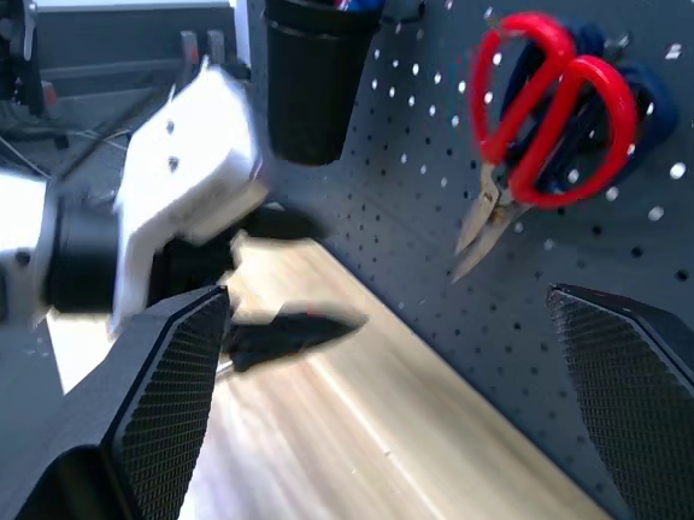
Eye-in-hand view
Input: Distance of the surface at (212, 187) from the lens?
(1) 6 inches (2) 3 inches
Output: 1
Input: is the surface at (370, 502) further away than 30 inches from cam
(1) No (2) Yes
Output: 1
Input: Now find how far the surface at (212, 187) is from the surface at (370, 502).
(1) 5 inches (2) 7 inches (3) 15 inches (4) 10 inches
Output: 4
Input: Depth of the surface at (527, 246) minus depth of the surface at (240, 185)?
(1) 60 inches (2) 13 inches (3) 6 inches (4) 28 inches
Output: 3
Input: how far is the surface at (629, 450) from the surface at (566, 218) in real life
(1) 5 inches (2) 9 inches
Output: 2
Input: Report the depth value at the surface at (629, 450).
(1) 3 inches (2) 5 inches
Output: 1
